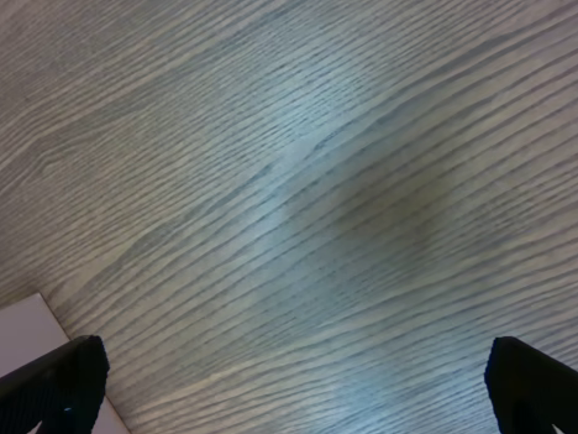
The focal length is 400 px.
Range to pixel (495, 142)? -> 0.256 meters
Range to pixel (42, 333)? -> 0.306 meters
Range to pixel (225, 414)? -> 0.316 meters
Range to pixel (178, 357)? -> 0.314 meters
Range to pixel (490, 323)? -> 0.275 meters
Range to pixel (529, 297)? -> 0.269 meters
